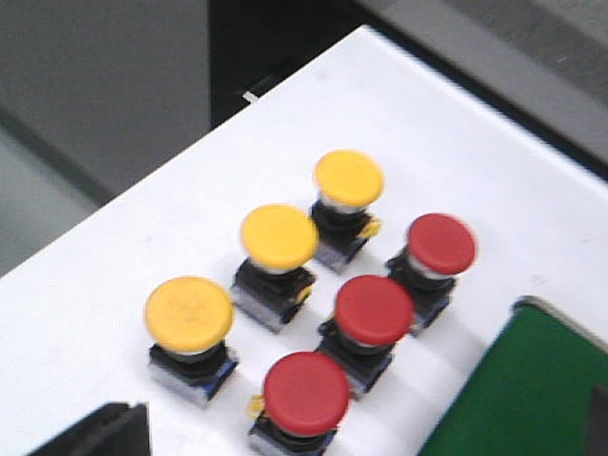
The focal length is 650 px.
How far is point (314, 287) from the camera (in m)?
0.39
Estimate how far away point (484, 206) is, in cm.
45.4
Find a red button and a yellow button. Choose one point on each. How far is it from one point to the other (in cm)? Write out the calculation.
Red button: at (306, 386), depth ≈ 28.1 cm
Yellow button: at (187, 310), depth ≈ 28.9 cm
Gap in the image plane ≈ 6.2 cm
Depth gap = 28.9 - 28.1 = 0.8 cm
Straight-line distance = sqrt(gap in the image plane^2 + depth gap^2) = sqrt(6.2^2 + 0.8^2) = 6.3 cm
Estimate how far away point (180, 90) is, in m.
0.78
